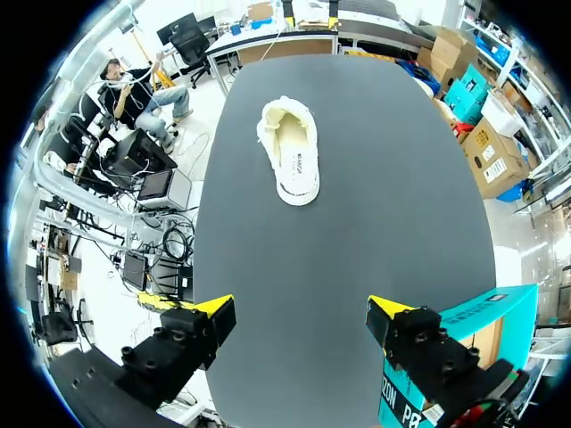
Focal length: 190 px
Q: From where this photo was taken, how far away is the pale insole at 290,150 (meters)?
A: 0.358 meters
Q: Compute the depth of the surface at 396,349 in camera coordinates. Use meters.
A: 0.061 meters
Q: i need the depth for the surface at 392,251
Use meters.
A: 0.304 meters
